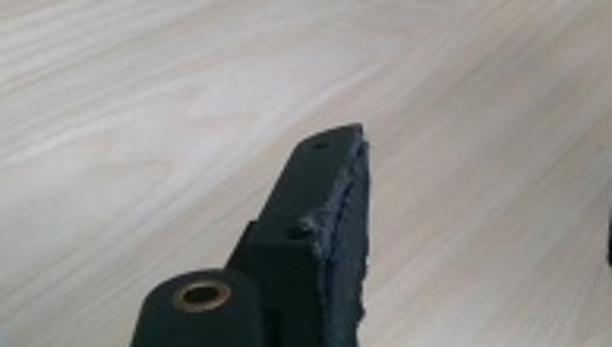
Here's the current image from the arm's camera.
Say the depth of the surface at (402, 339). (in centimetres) 27.3 centimetres
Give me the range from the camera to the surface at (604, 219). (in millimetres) 332 millimetres
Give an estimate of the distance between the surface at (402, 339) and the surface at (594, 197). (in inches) 5.4 inches
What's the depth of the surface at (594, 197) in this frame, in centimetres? 33.7 centimetres
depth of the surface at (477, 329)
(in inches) 11.2 inches
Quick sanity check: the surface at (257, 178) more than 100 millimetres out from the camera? yes
